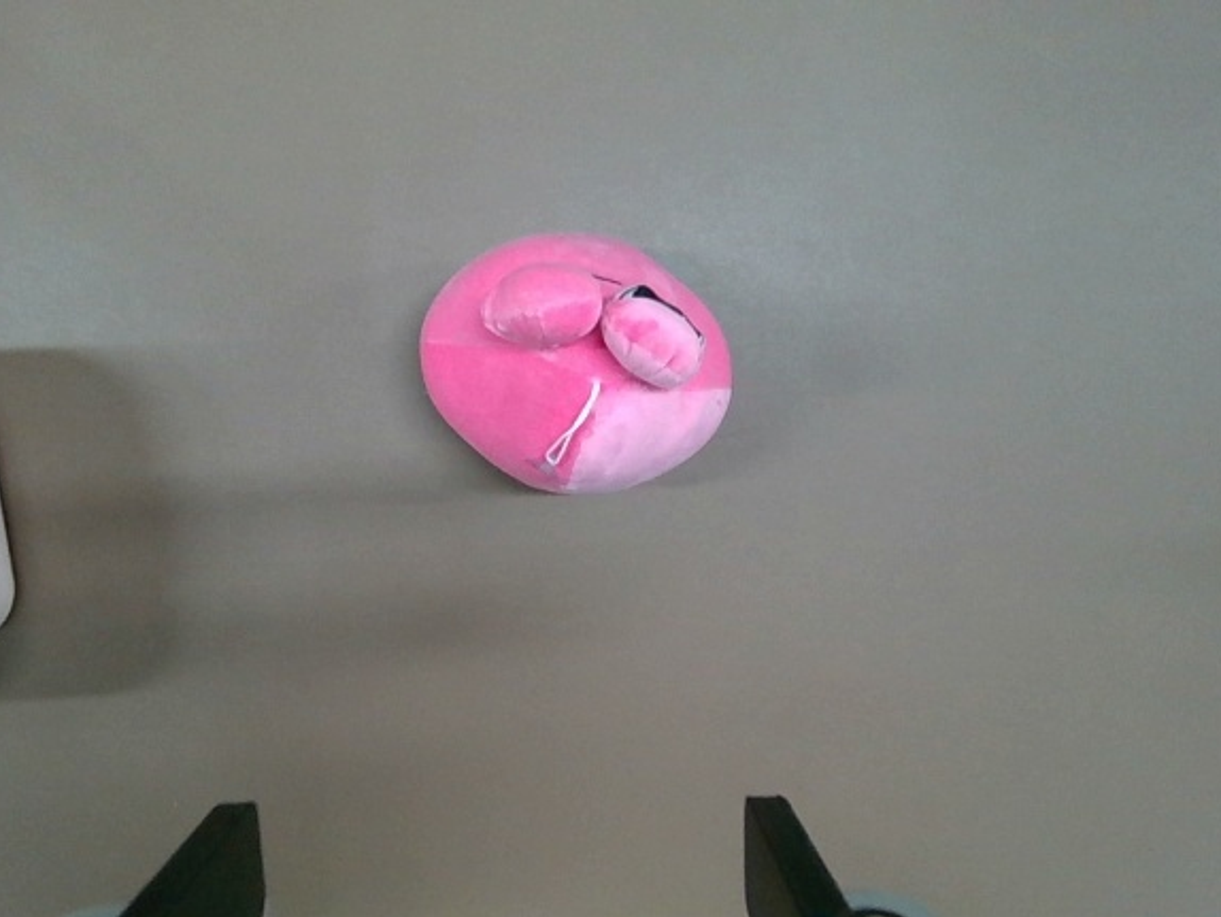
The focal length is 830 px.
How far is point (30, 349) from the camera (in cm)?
57.0
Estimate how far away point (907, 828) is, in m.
0.633
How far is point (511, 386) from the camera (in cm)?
44.0
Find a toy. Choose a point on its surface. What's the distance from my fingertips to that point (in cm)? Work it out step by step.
Where the fingertips would meet: at (504, 813), depth ≈ 16.4 cm
Toy: at (575, 367), depth ≈ 42.1 cm
Ahead = object depth − fingertip depth = 42.1 − 16.4 = 25.7 cm
Right of the fingertips ≈ 2.0 cm
Down from the fingertips ≈ -13.5 cm
Straight-line distance = √(ahead² + right² + down²) = √(25.7² + 2.0² + (-13.5)²) = 29.1 cm
